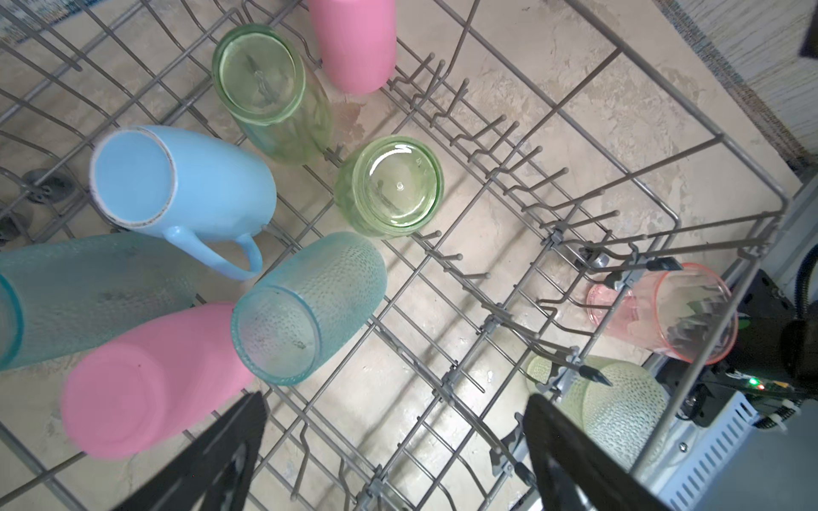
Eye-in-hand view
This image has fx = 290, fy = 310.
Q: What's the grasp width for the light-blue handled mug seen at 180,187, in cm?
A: Around 6.9 centimetres across.
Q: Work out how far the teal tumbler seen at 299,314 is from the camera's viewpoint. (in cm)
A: I'd say 15.7 centimetres.
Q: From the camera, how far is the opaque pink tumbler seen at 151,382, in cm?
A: Looks like 15.8 centimetres.
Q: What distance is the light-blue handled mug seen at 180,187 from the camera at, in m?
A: Approximately 0.177 metres.
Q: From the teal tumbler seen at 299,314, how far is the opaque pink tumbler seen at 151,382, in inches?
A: 3.5 inches or so.
